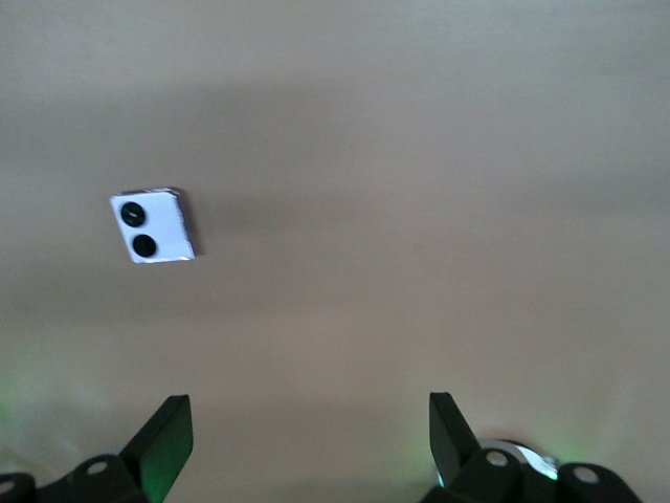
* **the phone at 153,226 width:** 8 centimetres
